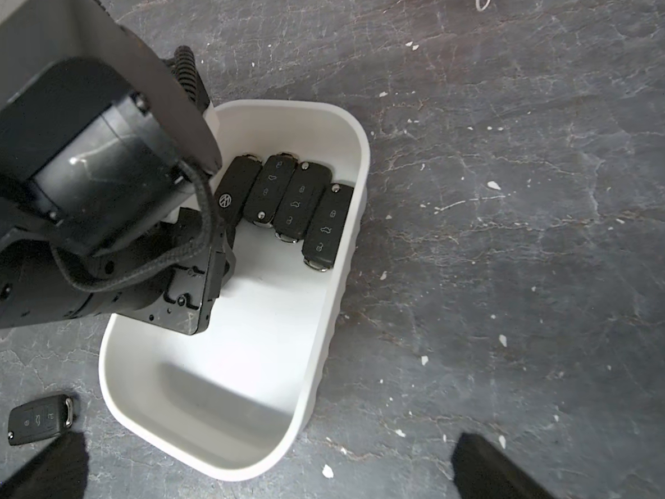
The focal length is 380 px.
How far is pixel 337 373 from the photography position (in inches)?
11.22

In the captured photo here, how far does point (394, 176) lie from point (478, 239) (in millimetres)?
79

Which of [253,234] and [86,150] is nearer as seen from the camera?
[86,150]

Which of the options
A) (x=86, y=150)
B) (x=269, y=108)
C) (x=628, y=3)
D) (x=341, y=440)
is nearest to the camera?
(x=86, y=150)

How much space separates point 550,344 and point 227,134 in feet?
0.925

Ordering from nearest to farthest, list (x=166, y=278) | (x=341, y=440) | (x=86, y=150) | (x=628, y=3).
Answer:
(x=86, y=150) → (x=166, y=278) → (x=341, y=440) → (x=628, y=3)

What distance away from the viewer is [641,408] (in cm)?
24.6

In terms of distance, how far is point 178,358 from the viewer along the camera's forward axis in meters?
0.311

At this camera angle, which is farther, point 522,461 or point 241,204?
point 241,204

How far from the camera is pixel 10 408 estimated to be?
342 millimetres

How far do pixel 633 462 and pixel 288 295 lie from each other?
22.2 cm

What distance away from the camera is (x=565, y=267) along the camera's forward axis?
0.275 metres

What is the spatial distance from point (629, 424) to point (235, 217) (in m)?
0.289

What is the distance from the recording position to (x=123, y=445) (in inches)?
11.94

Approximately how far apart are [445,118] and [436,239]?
0.099 metres

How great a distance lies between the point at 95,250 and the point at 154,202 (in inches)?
1.05

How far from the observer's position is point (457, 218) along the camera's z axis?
0.300 m

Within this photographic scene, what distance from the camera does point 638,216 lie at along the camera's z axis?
275mm

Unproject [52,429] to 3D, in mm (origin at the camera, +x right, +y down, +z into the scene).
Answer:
(-250, 150, 308)

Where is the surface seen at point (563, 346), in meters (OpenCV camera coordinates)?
(0.139, 0.055, 0.262)

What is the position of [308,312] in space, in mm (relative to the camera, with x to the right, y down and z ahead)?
(-22, 45, 300)

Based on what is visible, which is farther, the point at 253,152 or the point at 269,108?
the point at 253,152

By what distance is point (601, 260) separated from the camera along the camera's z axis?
0.272 m
